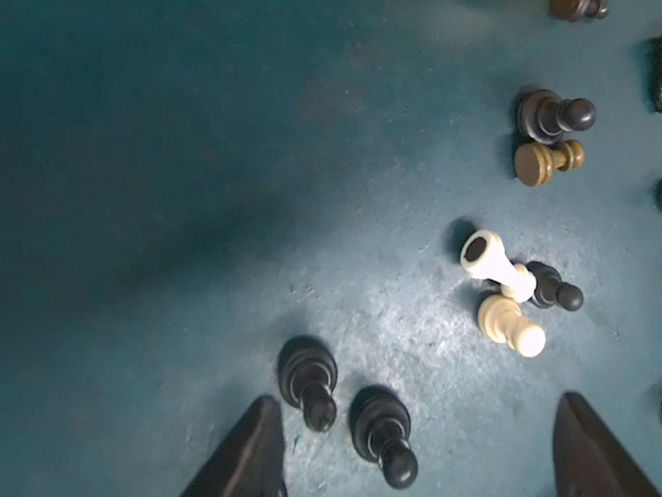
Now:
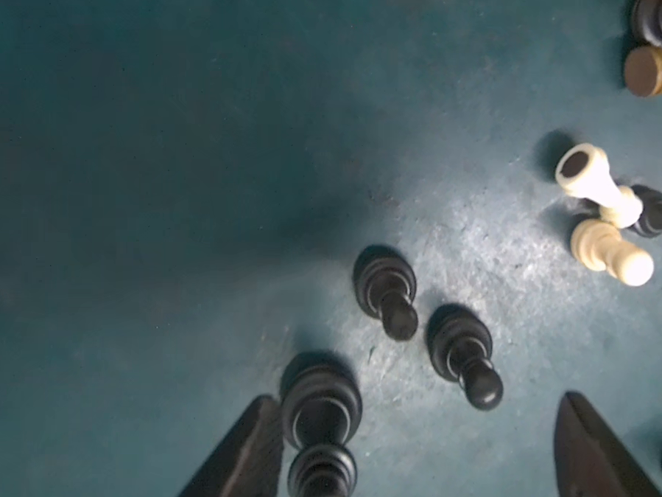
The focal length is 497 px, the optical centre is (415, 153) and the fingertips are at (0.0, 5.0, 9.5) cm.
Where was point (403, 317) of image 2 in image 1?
[322, 407]
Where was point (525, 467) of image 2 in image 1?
out of view
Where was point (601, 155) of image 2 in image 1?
[497, 240]
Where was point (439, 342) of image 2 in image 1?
[360, 425]
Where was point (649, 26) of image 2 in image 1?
[531, 126]
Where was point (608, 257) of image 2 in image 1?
[508, 331]
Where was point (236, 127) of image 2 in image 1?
[162, 236]
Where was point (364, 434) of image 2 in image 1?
out of view
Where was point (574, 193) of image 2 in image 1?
[476, 275]
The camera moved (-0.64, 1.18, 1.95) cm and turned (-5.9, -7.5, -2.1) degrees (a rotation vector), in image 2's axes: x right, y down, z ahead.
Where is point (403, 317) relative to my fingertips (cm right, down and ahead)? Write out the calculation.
Match in image 1: (322, 407)
Lens distortion: small, but non-square pixels can throw off triangulation
Depth by eye ≈ 12.8 cm
Right of the camera ≈ -0.3 cm
Down from the camera ≈ 4.0 cm
From the fingertips = (right, down, depth) - fingertips = (-0.3, 4.0, 12.8) - (0.0, 5.0, 9.5) = (-0.3, -1.0, 3.3) cm
Would closing now pinch that exact spot? no
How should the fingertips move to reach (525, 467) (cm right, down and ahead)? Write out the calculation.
Match in image 1: out of view, so can't triangulate
Depth by eye ≈ 17.3 cm
Right of the camera ≈ 3.8 cm
Down from the camera ≈ 10.3 cm
From the fingertips = (right, down, depth) - fingertips = (3.8, 10.3, 17.3) - (0.0, 5.0, 9.5) = (3.8, 5.3, 7.8) cm
Would closing now pinch that exact spot? no
